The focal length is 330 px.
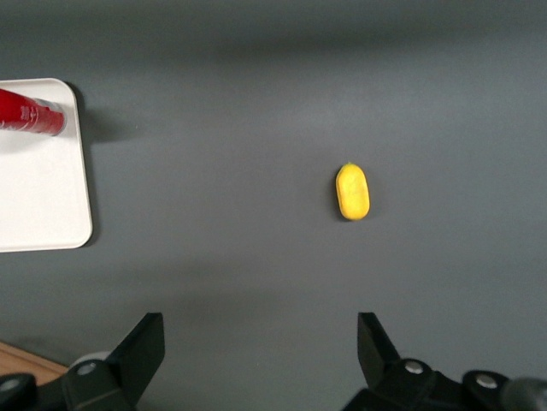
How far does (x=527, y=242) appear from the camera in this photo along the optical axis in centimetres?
55.5

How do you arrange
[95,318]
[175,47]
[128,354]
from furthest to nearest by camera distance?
[95,318] > [175,47] > [128,354]

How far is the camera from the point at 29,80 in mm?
512

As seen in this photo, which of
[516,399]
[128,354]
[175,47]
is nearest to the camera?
[516,399]

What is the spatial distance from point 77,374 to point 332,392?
0.581 m

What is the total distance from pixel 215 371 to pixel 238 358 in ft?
0.150

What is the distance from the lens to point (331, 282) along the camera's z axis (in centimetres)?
55.7

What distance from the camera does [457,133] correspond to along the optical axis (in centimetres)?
53.3

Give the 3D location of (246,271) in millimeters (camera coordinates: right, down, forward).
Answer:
(-52, 110, 552)

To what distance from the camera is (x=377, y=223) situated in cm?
54.7

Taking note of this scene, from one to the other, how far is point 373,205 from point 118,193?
418 mm

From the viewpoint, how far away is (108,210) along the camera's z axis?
21.20 inches

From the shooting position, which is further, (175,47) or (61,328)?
(61,328)

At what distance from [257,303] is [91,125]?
39.8cm

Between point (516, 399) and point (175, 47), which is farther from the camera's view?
point (175, 47)

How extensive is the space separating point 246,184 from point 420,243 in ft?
1.010

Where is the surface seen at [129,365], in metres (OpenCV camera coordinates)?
(-0.049, 0.053, 0.109)

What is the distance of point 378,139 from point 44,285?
606 millimetres

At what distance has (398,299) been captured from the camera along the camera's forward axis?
0.562 metres

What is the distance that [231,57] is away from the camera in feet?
1.689

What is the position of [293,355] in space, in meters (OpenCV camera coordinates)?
(0.028, 0.260, 0.570)

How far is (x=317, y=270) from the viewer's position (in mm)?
554

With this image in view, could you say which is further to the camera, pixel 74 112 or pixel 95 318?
pixel 95 318
